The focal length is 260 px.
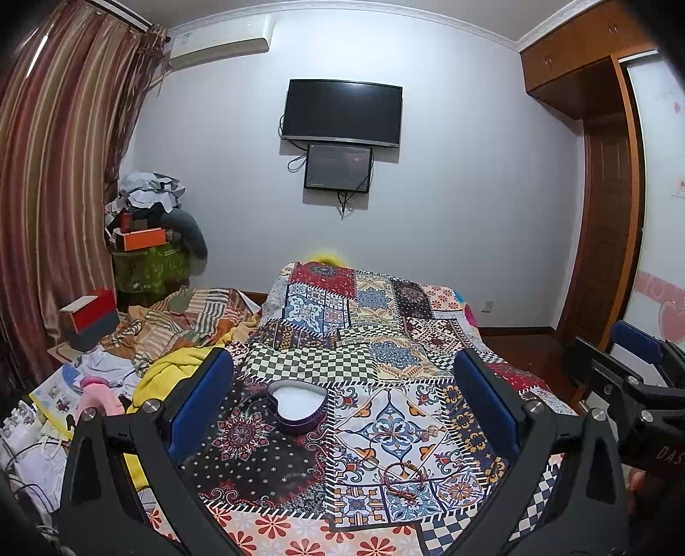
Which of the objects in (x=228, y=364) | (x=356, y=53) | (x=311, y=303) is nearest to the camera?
(x=228, y=364)

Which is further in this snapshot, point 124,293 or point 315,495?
point 124,293

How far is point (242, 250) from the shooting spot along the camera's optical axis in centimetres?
170.9

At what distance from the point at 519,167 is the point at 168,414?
2170 millimetres

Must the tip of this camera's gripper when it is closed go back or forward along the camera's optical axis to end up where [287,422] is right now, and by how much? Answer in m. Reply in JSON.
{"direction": "forward", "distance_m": 0.197}

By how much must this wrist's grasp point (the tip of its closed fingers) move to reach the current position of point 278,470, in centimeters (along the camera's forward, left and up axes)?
(13.0, 8.2, -21.4)

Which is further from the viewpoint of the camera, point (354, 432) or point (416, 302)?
point (416, 302)

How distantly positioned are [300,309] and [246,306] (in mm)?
454

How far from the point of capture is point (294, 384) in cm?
41.8

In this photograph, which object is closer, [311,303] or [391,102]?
[311,303]

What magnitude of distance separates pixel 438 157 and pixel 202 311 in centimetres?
163.4

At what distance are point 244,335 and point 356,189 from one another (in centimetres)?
113.9

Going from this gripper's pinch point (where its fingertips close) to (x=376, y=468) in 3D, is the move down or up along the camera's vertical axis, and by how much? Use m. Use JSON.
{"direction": "down", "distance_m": 0.228}

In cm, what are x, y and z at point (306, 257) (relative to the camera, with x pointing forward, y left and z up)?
(172.8, 24.5, 11.7)

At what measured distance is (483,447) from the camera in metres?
0.272

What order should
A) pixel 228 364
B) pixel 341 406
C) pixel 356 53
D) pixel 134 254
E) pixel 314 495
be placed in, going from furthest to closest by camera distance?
pixel 356 53 > pixel 134 254 > pixel 341 406 > pixel 314 495 > pixel 228 364

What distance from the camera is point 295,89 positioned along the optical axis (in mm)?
1353

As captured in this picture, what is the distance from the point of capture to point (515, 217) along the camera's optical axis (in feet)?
5.332

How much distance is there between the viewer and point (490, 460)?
249mm

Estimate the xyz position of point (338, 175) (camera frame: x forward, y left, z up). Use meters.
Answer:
(1.508, 0.033, 0.598)

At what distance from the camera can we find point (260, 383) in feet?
1.400

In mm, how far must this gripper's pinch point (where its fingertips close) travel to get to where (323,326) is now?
674

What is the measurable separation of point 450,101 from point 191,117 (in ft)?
6.046

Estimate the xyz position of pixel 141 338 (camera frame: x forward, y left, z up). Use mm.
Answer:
(692, 697, -217)

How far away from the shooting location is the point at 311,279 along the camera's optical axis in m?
0.928

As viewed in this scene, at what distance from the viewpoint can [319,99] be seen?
137.5 cm

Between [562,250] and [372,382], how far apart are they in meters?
2.254
